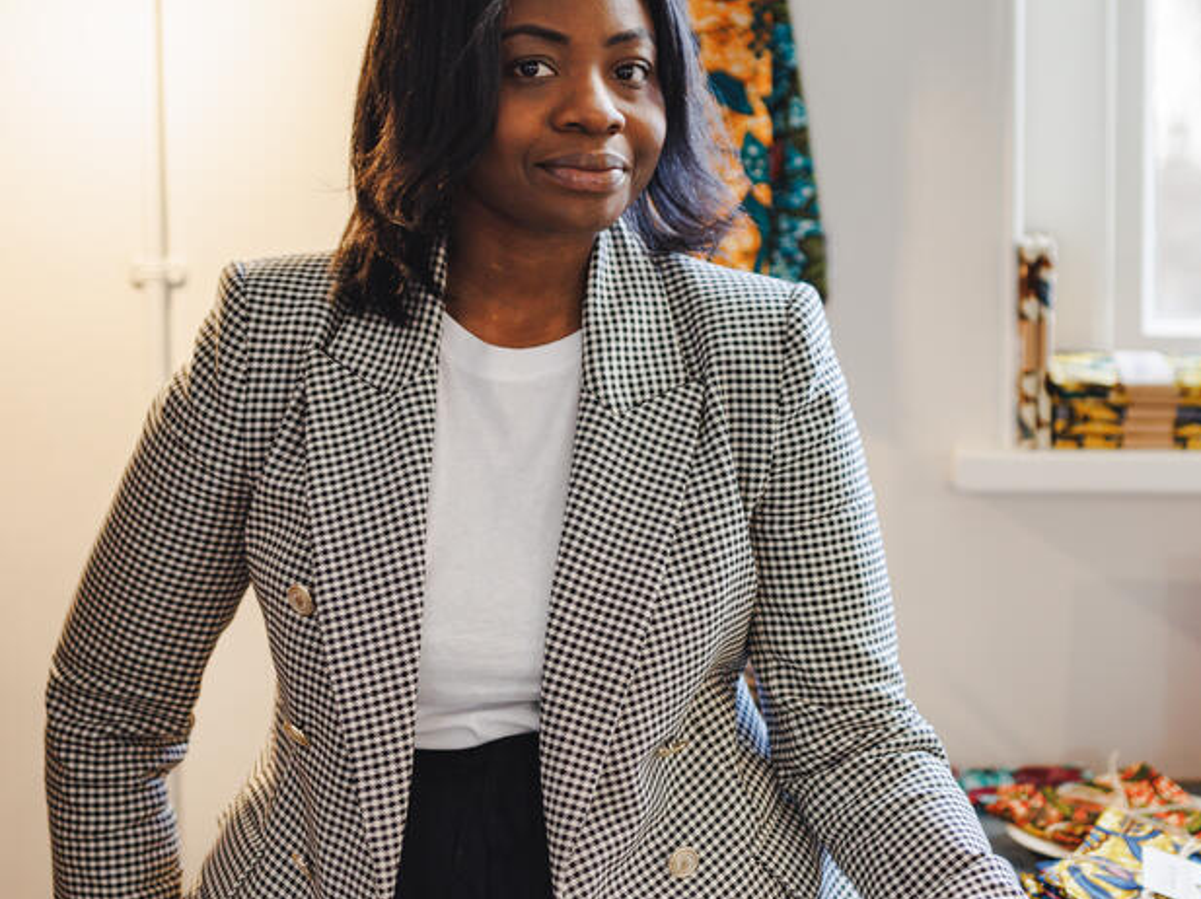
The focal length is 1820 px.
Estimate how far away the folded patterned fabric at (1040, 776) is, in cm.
211.9
